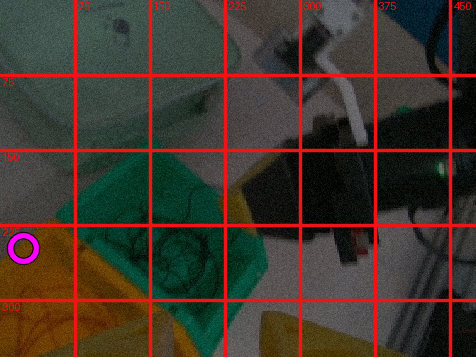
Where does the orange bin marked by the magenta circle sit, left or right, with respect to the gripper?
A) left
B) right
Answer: A
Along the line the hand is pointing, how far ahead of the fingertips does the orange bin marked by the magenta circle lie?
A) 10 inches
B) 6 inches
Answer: B
